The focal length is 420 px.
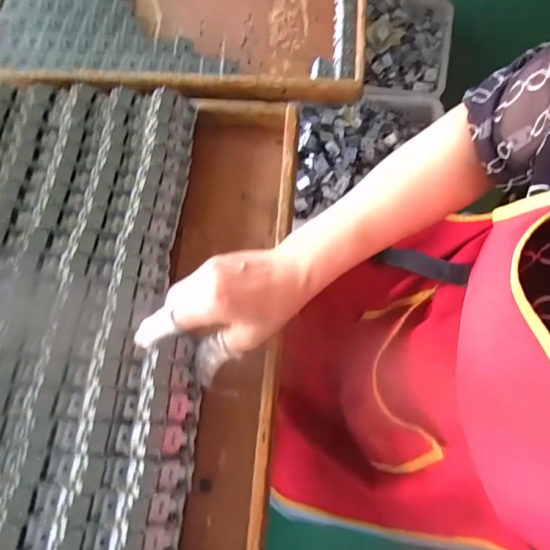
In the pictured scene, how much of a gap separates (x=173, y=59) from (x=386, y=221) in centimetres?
34.5

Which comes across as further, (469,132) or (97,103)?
(97,103)

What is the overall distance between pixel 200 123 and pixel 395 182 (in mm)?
253

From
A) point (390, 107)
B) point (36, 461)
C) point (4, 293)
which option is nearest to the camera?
point (36, 461)

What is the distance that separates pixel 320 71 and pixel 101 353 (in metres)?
0.381

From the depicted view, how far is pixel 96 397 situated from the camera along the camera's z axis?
0.370m

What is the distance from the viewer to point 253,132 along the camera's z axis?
0.493 metres

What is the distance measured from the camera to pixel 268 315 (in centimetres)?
34.8

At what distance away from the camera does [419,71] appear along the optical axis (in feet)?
3.435

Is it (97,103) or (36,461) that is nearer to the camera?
(36,461)

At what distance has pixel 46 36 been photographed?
1.799 feet

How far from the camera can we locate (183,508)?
367mm

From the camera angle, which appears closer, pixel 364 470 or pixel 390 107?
pixel 364 470

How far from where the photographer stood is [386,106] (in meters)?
1.036

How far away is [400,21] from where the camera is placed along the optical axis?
1.070 m

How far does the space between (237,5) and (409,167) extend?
41.5 centimetres

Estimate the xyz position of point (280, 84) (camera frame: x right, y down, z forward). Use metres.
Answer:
(0.008, -0.227, 0.474)

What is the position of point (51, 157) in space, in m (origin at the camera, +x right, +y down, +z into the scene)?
(-0.230, -0.125, 0.445)

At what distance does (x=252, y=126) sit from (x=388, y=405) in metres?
0.351

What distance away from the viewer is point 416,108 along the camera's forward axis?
40.54 inches

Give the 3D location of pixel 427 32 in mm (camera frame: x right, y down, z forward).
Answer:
(428, -680, 1065)

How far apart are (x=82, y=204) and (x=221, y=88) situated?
20.5 centimetres

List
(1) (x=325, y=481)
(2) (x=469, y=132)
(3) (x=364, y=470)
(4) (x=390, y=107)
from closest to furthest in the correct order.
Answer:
(2) (x=469, y=132) → (3) (x=364, y=470) → (1) (x=325, y=481) → (4) (x=390, y=107)
